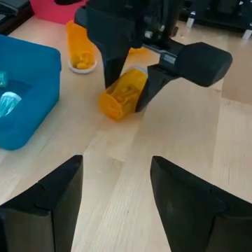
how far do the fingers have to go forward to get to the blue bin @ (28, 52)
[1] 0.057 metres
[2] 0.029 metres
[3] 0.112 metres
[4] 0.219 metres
4
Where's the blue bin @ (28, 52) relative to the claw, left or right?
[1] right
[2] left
2
